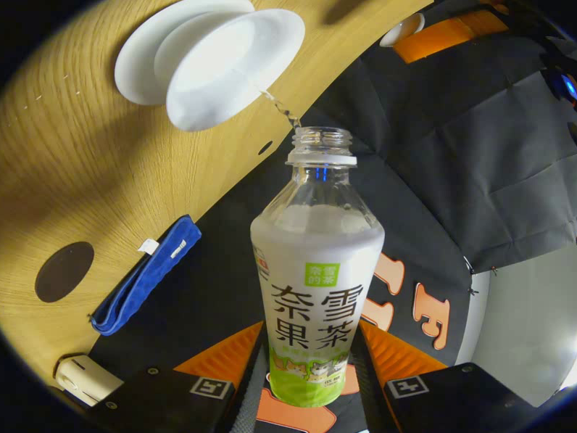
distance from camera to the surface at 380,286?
65.0 cm.
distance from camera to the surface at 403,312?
66.4 cm.
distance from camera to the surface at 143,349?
35.5 cm.
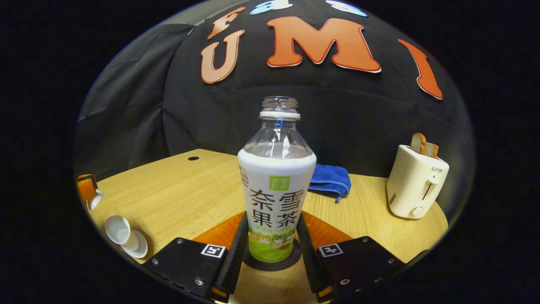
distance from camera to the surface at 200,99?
49.7 cm.
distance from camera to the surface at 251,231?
10.5 cm.
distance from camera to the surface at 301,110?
36.6 cm.
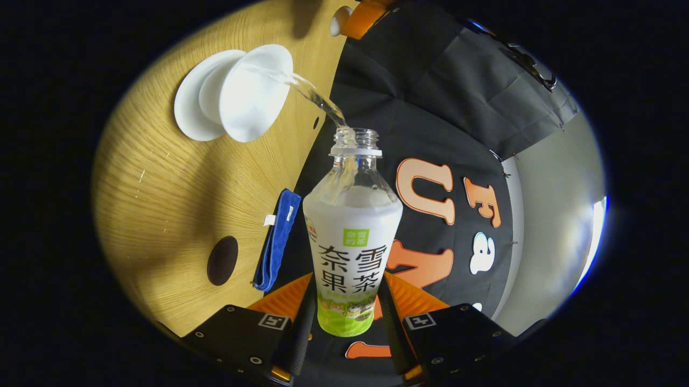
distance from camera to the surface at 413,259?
52.5 cm.
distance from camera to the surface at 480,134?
77.4 cm.
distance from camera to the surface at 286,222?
42.7 cm.
